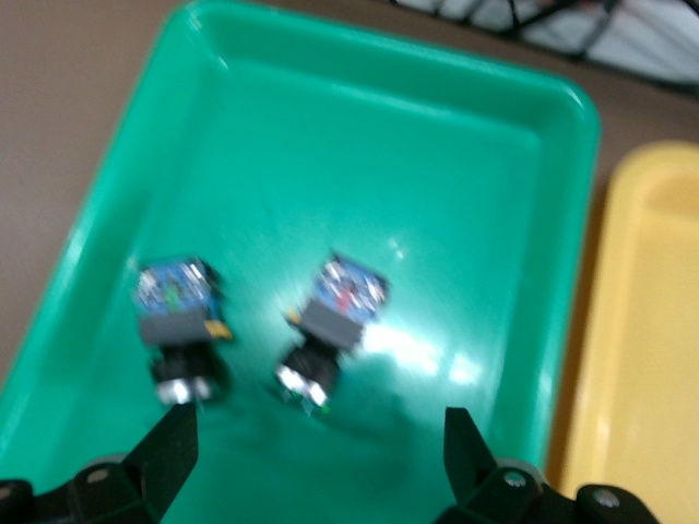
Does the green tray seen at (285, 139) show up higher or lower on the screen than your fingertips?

higher

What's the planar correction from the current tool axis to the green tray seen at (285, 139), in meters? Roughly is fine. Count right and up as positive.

-0.03, 0.12

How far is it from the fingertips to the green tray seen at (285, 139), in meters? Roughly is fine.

0.16

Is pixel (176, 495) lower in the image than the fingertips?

yes

